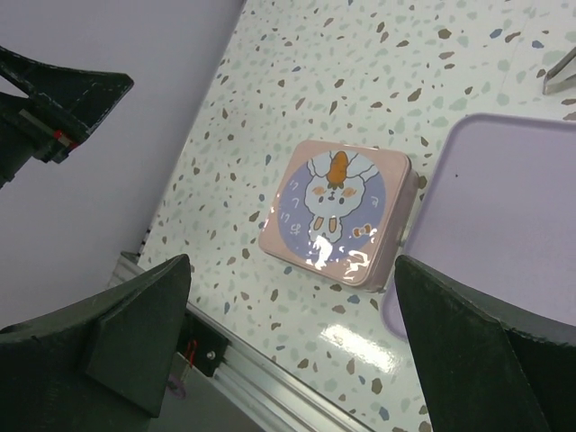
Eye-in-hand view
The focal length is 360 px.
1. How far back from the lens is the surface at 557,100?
41.9 cm
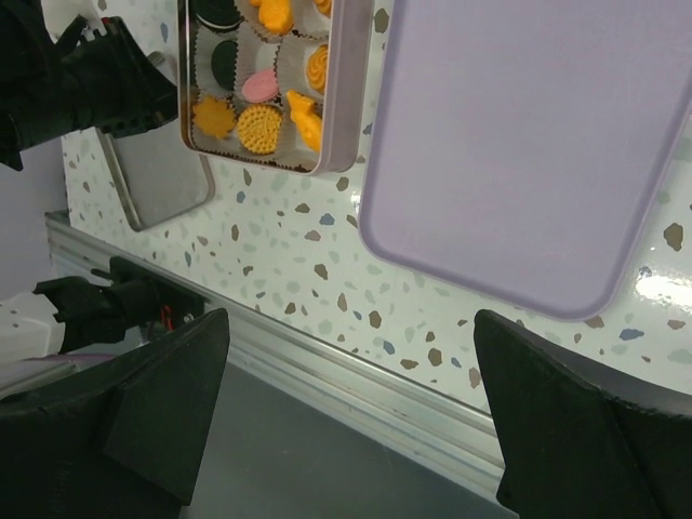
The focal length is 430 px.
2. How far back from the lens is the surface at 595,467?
7.4 cm
